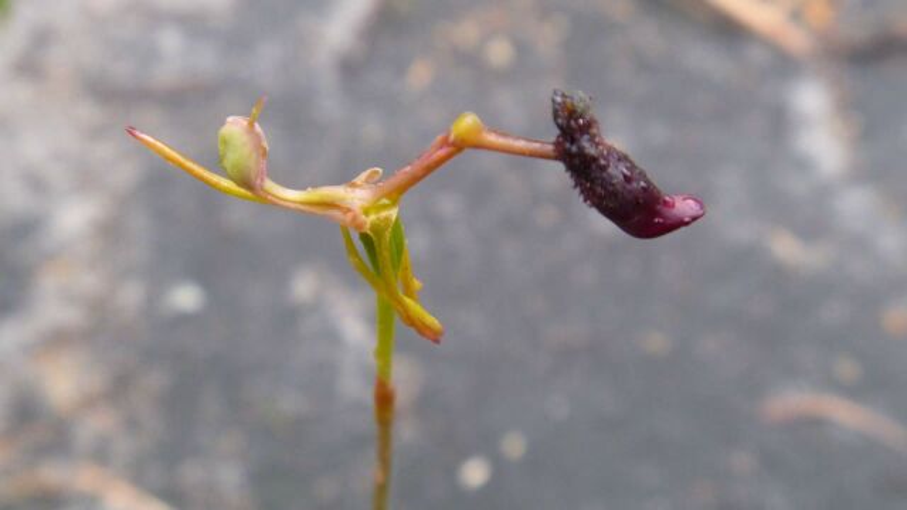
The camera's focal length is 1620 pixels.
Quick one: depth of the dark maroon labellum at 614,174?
The dark maroon labellum at 614,174 sits about 10.3 cm away.
